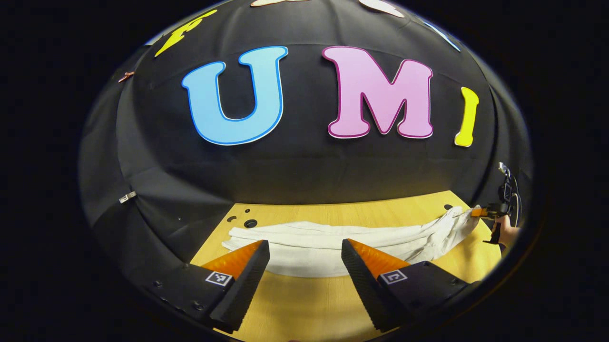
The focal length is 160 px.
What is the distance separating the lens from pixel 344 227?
1.516ft

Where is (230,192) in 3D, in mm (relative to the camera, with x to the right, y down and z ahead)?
(-297, 82, 563)

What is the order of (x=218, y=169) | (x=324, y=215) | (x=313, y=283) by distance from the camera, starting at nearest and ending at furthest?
(x=313, y=283) → (x=218, y=169) → (x=324, y=215)

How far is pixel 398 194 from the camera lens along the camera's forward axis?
53.1 cm

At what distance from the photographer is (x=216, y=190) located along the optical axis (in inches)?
21.71

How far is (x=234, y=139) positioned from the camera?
0.39 meters

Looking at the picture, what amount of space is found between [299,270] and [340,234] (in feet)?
0.59

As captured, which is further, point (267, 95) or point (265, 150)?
point (265, 150)

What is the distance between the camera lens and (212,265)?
3.16 inches

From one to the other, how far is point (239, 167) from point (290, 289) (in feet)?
1.43

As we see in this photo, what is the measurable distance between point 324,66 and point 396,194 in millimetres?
570

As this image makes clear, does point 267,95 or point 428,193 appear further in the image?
point 428,193

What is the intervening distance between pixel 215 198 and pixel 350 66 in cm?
73.8

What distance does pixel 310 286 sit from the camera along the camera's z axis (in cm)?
27.6

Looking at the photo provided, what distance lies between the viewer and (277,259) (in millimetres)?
359

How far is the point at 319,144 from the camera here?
40.5 centimetres

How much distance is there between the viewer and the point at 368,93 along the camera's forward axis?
0.31 metres

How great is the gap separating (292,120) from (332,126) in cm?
10.2

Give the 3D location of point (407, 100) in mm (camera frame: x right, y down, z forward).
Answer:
(283, -229, 300)

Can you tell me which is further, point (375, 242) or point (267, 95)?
point (375, 242)

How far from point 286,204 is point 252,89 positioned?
0.49m

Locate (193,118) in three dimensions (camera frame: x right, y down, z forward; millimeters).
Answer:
(-332, -192, 337)

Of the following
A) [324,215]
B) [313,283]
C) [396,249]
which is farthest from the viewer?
[324,215]
